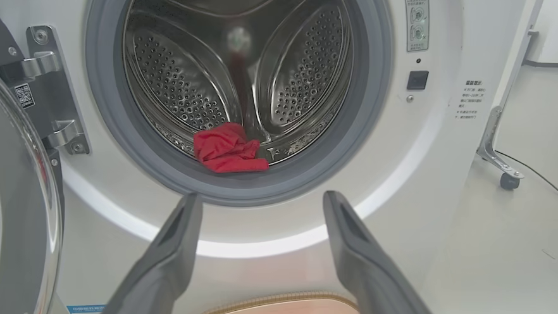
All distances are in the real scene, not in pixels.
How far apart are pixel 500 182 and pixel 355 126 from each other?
92.9 cm

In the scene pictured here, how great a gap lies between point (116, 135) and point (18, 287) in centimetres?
16.2

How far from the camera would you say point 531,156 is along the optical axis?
1.219 meters

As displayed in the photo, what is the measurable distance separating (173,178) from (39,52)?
7.28 inches

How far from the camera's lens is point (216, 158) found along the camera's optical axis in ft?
1.334

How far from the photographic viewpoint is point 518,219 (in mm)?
877

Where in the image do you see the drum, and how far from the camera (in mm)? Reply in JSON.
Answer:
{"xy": [262, 197], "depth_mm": 391}

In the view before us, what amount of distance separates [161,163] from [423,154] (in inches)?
11.97

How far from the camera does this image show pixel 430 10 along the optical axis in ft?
1.012

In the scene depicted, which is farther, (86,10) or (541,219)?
(541,219)

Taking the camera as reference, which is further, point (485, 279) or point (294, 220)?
point (485, 279)

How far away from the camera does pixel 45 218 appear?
20.8cm

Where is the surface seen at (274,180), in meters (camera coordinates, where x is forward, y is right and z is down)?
(0.389, -0.006, 0.030)

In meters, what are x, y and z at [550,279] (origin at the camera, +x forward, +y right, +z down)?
(0.689, 0.574, 0.259)

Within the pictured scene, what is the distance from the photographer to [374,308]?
0.067 metres

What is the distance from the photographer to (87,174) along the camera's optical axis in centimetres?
34.6

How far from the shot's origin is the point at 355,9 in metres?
0.308

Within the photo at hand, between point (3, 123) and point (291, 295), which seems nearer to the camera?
point (3, 123)
